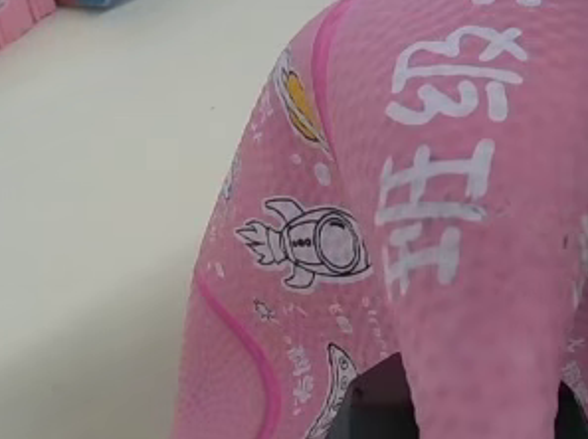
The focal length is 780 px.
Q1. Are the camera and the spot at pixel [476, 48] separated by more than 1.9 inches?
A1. Yep.

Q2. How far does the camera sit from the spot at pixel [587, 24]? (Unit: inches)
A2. 3.0 inches.

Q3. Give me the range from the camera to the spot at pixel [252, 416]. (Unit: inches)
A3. 5.4 inches.

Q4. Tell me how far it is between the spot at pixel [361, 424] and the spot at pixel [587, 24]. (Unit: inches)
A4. 1.7 inches.

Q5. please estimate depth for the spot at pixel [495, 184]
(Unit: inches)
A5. 2.5 inches.

